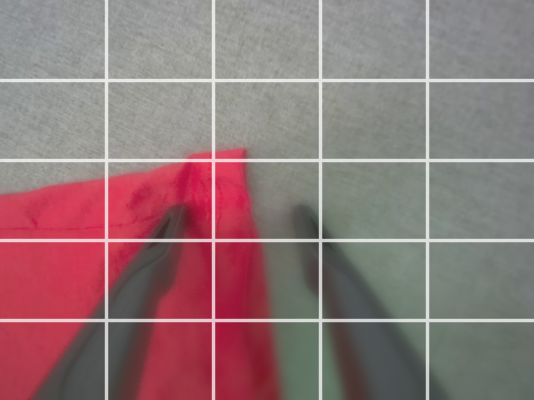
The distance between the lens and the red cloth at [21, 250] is 0.098 meters.
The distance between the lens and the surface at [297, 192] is 0.098 meters.
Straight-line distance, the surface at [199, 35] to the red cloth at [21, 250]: 0.112 meters.
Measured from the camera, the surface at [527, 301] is 0.099 meters away.
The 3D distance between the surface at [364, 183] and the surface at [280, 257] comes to 0.039 meters.
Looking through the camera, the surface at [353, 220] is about 0.098 meters away.
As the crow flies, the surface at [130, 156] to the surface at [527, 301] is 0.151 meters.
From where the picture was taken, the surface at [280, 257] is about 0.098 meters away.
